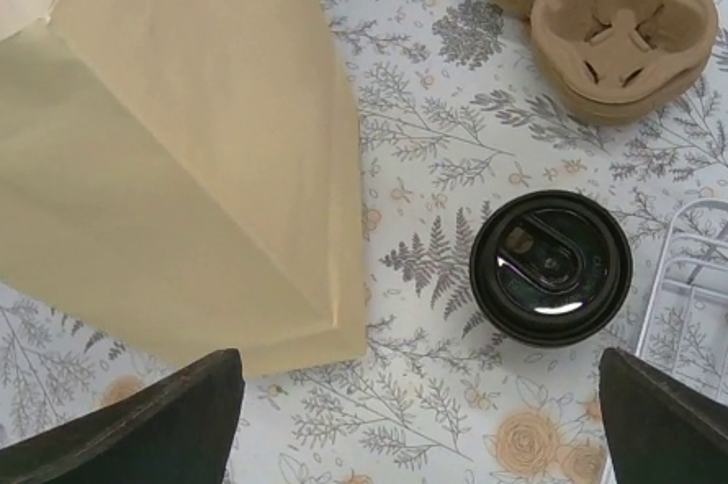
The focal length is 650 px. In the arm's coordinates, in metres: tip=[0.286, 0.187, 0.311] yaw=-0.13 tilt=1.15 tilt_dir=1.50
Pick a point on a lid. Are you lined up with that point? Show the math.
Lid: at (548, 254)
Going straight down, the gripper lands at: (483, 430)
Offset right in the picture ≈ 0.042 m
Offset up in the picture ≈ 0.088 m
Picture right, in the arm's axes = (cos(yaw), sin(yaw)) = (cos(-0.13), sin(-0.13)) = (0.992, -0.130)
Picture up, in the arm's axes = (-sin(yaw), cos(yaw)) = (0.130, 0.992)
Move = offset right · picture right + offset up · picture up = 0.042 · (0.992, -0.130) + 0.088 · (0.130, 0.992) = (0.053, 0.082) m
Target = tip + move = (0.286, 0.187) + (0.053, 0.082) = (0.339, 0.269) m
Distance to move = √(0.053² + 0.082²) = 0.098 m
Lined up (within 0.02 m)? 0.098 ≥ 0.02, so no
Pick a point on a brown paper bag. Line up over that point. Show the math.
Brown paper bag: at (146, 167)
Going straight down, the gripper lands at: (483, 430)
Offset right in the picture ≈ -0.103 m
Offset up in the picture ≈ 0.077 m
Picture right, in the arm's axes = (cos(yaw), sin(yaw)) = (cos(-0.13), sin(-0.13)) = (0.992, -0.130)
Picture up, in the arm's axes = (-sin(yaw), cos(yaw)) = (0.130, 0.992)
Move = offset right · picture right + offset up · picture up = -0.103 · (0.992, -0.130) + 0.077 · (0.130, 0.992) = (-0.092, 0.090) m
Target = tip + move = (0.286, 0.187) + (-0.092, 0.090) = (0.194, 0.277) m
Distance to move = √((-0.092)² + 0.090²) = 0.129 m
Already lined up (within 0.02 m)? 0.129 ≥ 0.02, so no
